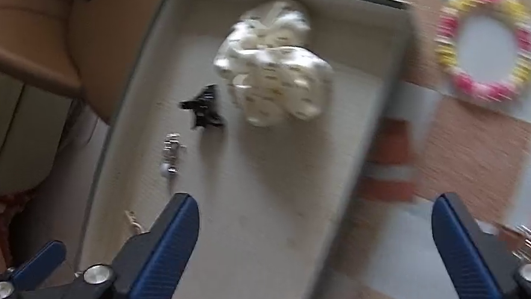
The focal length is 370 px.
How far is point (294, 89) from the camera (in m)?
0.216
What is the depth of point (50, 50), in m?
0.607
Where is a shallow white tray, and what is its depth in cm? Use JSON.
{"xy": [271, 193], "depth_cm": 24.2}
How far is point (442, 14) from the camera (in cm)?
23.1
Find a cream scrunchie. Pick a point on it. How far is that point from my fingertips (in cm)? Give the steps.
Where the fingertips would meet: pixel (317, 205), depth ≈ 12.9 cm
Cream scrunchie: pixel (271, 76), depth ≈ 22.0 cm
Ahead = object depth − fingertip depth = 22.0 − 12.9 = 9.1 cm
Right of the fingertips ≈ -2.6 cm
Down from the fingertips ≈ -5.2 cm
Distance = √(ahead² + right² + down²) = √(9.1² + (-2.6)² + (-5.2)²) = 10.8 cm
